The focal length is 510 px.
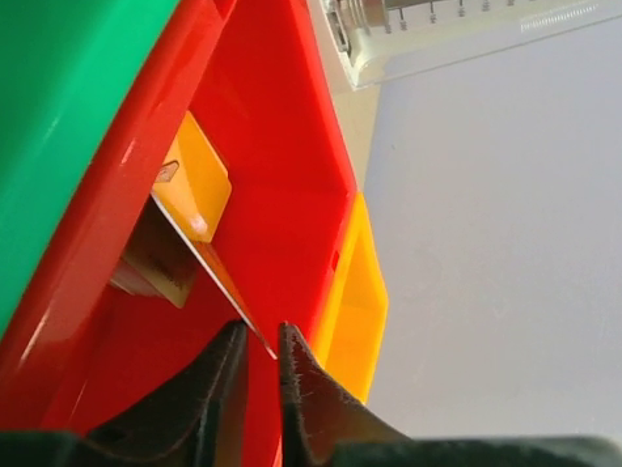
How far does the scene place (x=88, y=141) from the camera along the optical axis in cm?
6.8

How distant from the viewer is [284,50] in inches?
5.28

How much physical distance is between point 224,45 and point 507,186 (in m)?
0.429

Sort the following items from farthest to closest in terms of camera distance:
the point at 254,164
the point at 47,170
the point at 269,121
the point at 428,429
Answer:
the point at 428,429
the point at 254,164
the point at 269,121
the point at 47,170

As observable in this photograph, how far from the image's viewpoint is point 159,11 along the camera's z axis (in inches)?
3.11

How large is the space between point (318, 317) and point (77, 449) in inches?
5.48

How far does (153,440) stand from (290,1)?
0.327 ft

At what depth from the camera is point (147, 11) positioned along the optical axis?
0.076m

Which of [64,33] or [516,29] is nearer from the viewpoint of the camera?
[64,33]

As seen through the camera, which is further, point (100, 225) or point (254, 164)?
point (254, 164)

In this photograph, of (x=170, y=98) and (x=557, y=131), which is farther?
(x=557, y=131)

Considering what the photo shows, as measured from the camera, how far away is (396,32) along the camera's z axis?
0.197 metres

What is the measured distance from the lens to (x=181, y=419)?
0.264 ft

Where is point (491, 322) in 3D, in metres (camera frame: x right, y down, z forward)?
(0.170, 0.084, 0.485)

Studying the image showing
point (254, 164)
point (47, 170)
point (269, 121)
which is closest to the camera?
point (47, 170)

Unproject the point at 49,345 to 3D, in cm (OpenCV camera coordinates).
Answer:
(-3.4, 1.4, 6.3)

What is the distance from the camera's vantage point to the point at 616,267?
1.519ft

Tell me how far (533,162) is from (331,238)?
1.273 feet

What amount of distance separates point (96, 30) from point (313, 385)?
69mm

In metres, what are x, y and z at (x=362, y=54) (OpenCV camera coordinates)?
(0.020, -0.073, 0.210)

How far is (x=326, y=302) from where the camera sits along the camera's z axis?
0.180 meters

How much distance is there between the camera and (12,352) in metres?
0.059

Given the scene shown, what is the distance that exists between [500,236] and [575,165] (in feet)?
0.311
